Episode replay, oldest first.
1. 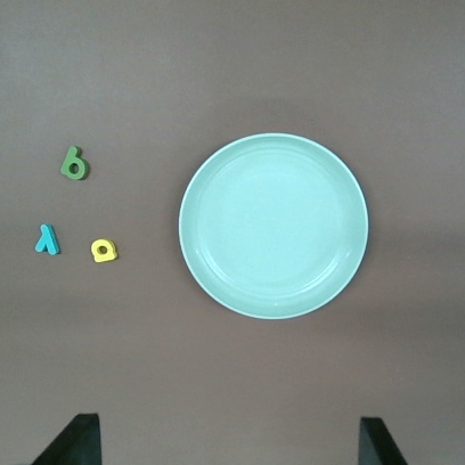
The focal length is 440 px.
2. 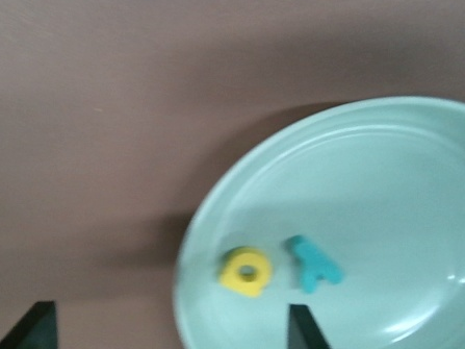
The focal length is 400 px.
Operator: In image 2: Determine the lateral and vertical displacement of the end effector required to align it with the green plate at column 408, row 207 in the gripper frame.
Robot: Go 11.9 centimeters to the right and 3.4 centimeters up.
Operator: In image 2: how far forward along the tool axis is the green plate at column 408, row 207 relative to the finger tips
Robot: Roughly 4.9 centimeters.
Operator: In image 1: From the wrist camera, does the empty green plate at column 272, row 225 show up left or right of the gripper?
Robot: Right, I think.
